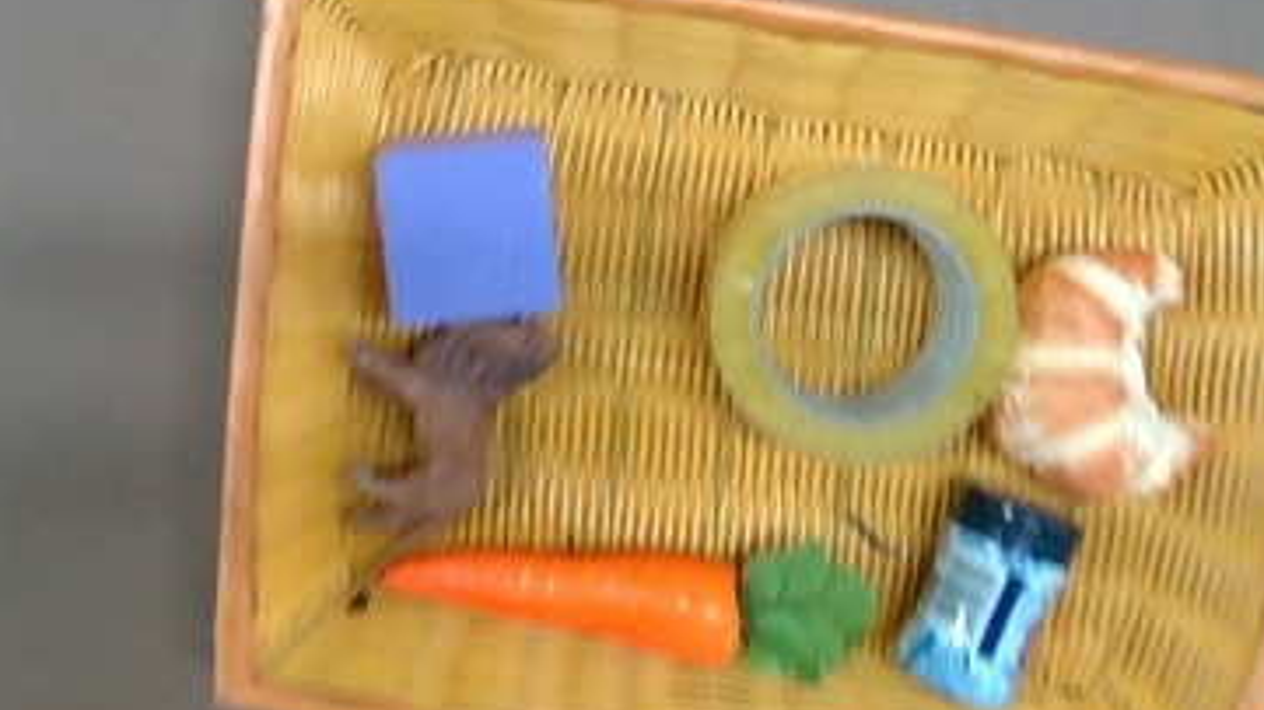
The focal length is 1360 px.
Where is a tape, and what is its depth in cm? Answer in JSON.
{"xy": [950, 379], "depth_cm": 49.6}
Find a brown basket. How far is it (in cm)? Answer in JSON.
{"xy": [677, 99], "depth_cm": 52.6}
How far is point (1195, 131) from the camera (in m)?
0.495
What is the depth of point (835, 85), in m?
0.502
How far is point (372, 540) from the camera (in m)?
0.538
